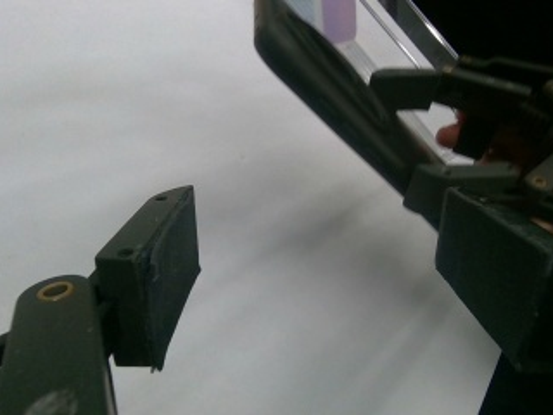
Question: Say whether pixel column 408, row 332 is located less than 55 centimeters from the camera that shot this.
Answer: yes

Question: Please report the distance between the lens and pixel column 493, row 315. Report lengths in cm. A rough figure will do. Leave out the unit.
Answer: 8

Question: Pixel column 239, row 106 is it farther from camera than pixel column 483, row 182?
Answer: yes

Question: What's the camera's distance to pixel column 258, row 255 in cm? A rough figure will do. Leave out the unit.
Answer: 24

Question: Give me the range from the camera to pixel column 161, row 146. Report lengths in cm. A rough figure will do. Leave out the unit.
Answer: 24

Question: how far away is pixel column 410, row 182 from the camera in this shot
Report lengths in cm. A rough figure will do. Leave out the unit.
Answer: 15

Question: For the log: distance between pixel column 483, row 182 and pixel column 493, row 315 in cm? A rough figure will do. Leave out the unit.
Answer: 8

Question: How far off is pixel column 239, row 106 from pixel column 410, row 182 in cm? A rough figure will do. Leave out the unit.
Answer: 18

